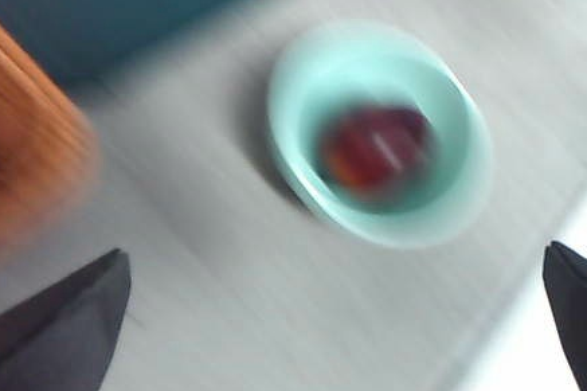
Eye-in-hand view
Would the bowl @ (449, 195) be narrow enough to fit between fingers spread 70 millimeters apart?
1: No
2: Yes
1
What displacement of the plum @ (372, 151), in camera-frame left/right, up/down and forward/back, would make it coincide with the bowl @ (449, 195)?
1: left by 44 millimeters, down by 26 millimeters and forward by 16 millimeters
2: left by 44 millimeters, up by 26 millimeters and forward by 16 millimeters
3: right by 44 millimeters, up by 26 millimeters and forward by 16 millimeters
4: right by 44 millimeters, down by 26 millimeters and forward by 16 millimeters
4
